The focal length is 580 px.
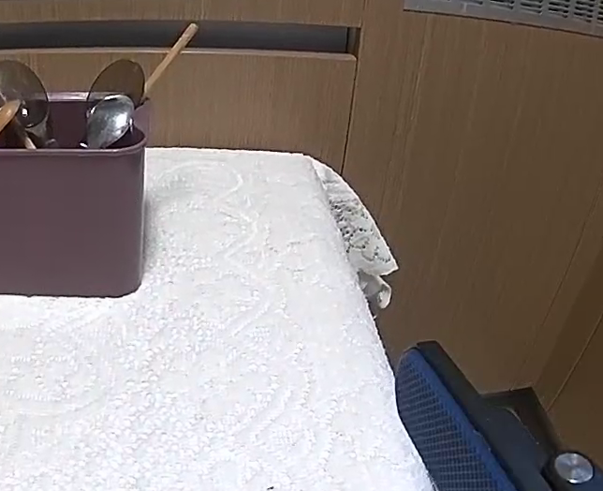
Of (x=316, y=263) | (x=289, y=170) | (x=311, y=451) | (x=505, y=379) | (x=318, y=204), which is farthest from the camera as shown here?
(x=505, y=379)

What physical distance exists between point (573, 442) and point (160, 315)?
0.73 meters

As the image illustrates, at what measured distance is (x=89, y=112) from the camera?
338 mm

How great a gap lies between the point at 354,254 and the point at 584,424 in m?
0.50

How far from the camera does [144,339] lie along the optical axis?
32.3 cm

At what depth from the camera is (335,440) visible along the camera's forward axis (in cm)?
28.6

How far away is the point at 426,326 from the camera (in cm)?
74.6

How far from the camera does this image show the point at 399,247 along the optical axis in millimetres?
661

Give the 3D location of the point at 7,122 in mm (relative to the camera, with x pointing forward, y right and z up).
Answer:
(299, -170, 71)

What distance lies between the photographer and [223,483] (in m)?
0.26

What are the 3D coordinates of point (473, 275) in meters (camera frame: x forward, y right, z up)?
(0.710, 0.219, -0.041)

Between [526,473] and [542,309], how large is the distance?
0.77 meters

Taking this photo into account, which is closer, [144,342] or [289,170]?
[144,342]

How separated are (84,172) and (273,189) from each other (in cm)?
21.3

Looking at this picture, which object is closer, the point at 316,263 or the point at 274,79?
the point at 316,263

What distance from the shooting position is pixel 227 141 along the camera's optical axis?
1.784 feet

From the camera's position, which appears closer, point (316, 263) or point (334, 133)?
point (316, 263)

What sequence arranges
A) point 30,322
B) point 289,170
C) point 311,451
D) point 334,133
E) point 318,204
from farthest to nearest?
1. point 334,133
2. point 289,170
3. point 318,204
4. point 30,322
5. point 311,451

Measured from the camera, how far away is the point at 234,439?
27.7 centimetres

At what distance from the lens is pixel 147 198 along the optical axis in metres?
0.45

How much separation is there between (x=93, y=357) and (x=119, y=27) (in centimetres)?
31.0

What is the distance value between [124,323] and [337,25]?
336 mm

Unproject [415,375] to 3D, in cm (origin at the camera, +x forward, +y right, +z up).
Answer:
(11.0, 2.3, -2.5)
